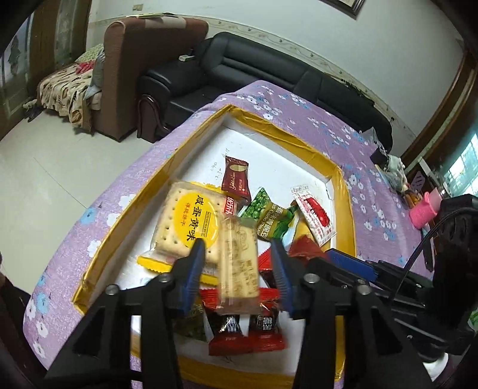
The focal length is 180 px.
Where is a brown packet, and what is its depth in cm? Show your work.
Position in the image: (236, 176)
Endpoints: (221, 183), (248, 181)
Span in the image = √((248 - 221)² + (183 - 181)²) = 27 px
Actual span ≈ 3.1 cm
Depth = focal length × actual span / span in the image = 180 × 3.1 / 27 = 20.7 cm
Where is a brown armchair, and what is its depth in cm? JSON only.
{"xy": [143, 60], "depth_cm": 81.1}
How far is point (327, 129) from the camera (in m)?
0.496
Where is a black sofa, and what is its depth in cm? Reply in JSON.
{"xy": [239, 66], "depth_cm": 115.5}
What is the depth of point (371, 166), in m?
0.475
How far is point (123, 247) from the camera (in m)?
0.127
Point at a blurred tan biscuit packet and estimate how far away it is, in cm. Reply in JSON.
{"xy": [239, 269], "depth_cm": 14.5}
